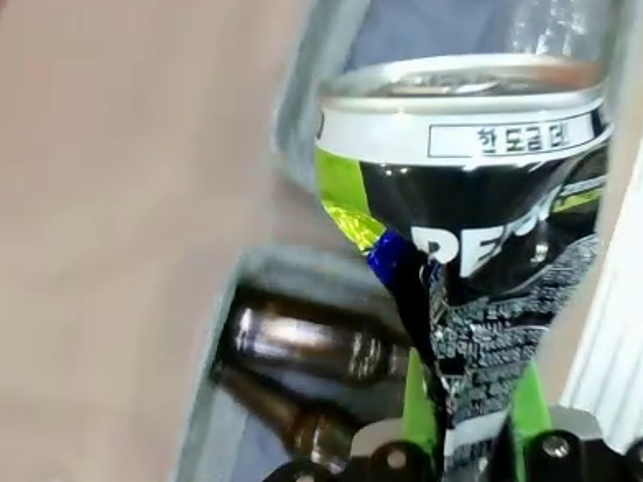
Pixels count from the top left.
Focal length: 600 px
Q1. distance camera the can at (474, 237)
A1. 8.8 centimetres

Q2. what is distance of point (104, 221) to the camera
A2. 48.6 centimetres

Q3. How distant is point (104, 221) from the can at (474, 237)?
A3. 44.9 centimetres

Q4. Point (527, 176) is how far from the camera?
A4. 8.4 centimetres

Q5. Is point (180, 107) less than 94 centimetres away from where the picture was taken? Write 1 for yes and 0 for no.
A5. 1

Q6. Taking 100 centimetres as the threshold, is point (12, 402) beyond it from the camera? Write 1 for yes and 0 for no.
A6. 0

